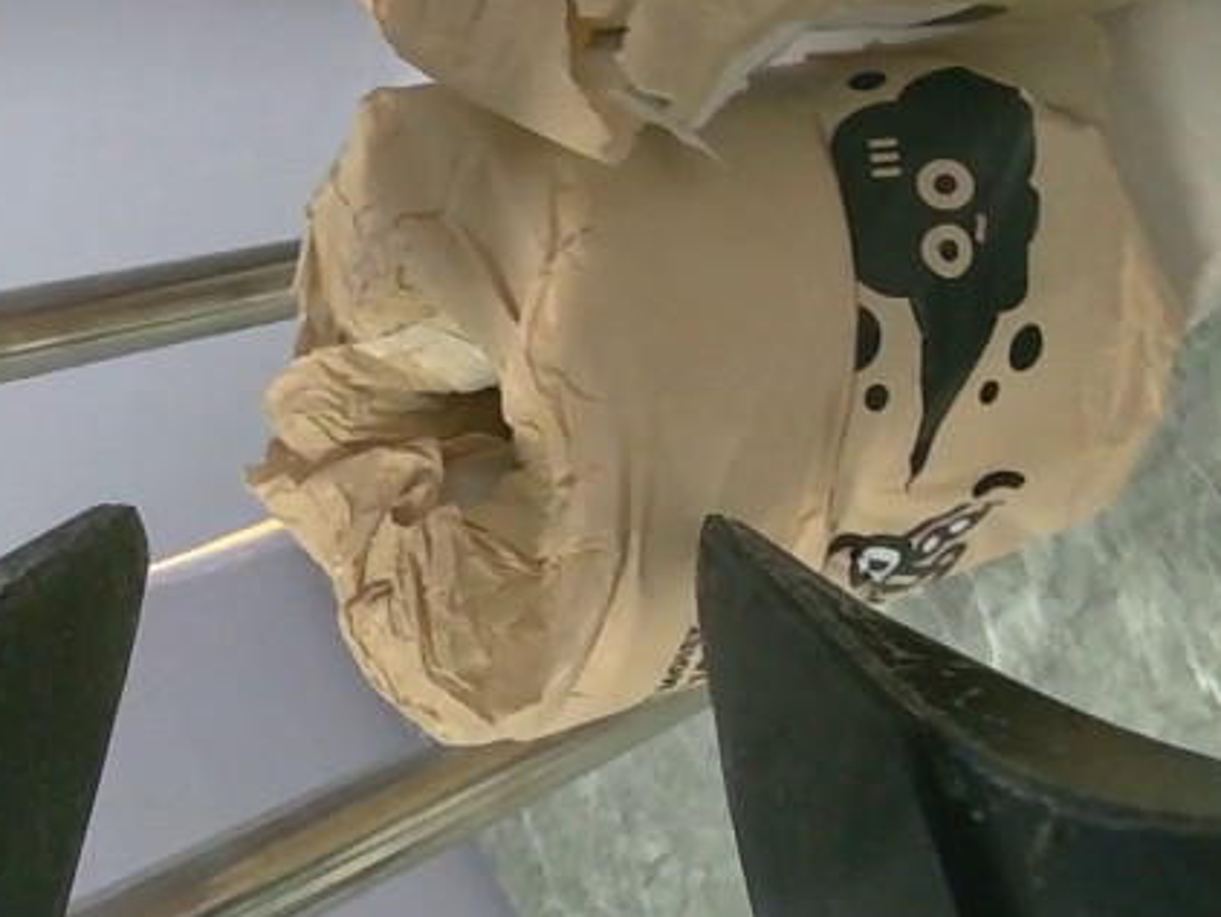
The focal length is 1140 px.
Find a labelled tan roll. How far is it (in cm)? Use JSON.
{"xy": [869, 325], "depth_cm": 16.1}
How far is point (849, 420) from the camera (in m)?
0.162
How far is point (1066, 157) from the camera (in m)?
0.176
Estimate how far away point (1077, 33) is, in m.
0.182
